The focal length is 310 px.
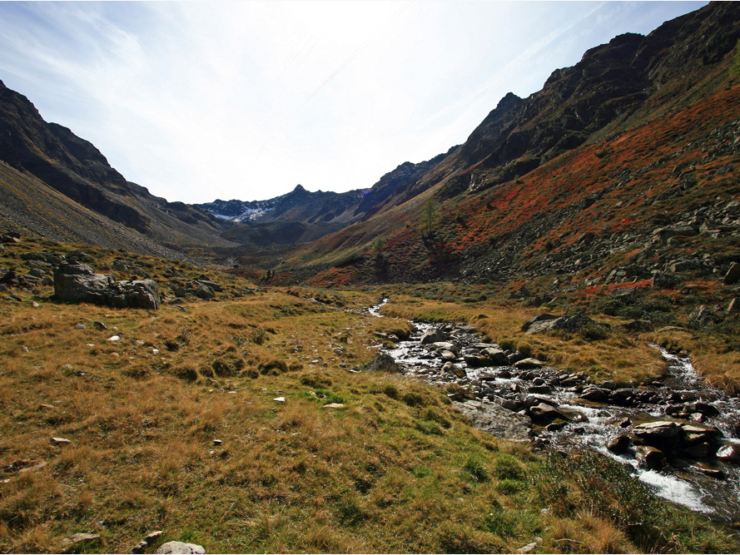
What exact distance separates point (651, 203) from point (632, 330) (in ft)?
90.6

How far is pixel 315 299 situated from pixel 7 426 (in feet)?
126

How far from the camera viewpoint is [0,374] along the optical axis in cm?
878

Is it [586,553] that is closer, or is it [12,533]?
[12,533]

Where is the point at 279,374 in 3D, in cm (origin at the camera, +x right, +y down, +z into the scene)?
(-412, 447, 1410)

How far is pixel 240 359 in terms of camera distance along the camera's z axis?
47.8 ft

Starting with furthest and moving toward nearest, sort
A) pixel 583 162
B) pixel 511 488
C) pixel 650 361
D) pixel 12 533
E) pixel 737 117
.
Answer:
pixel 583 162 → pixel 737 117 → pixel 650 361 → pixel 511 488 → pixel 12 533

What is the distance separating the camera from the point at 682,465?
8.75 meters

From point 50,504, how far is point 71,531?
0.75 m

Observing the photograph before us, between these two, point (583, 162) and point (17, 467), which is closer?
point (17, 467)

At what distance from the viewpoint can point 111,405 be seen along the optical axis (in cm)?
847

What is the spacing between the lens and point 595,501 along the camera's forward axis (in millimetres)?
6803

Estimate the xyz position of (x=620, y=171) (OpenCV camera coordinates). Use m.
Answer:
(44.19, -18.55, 53.13)

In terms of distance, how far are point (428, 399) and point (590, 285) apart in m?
28.1

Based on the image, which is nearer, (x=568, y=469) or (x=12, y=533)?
(x=12, y=533)

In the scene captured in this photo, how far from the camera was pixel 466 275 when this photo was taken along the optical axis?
193 ft

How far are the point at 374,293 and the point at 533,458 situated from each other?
176 ft

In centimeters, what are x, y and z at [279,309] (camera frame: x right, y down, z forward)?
(-923, 327, 3158)

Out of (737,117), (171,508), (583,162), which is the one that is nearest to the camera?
(171,508)

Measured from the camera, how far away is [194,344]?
14738 millimetres

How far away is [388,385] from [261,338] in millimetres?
10054

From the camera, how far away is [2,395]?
785 cm

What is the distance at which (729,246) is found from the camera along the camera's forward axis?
2316 cm
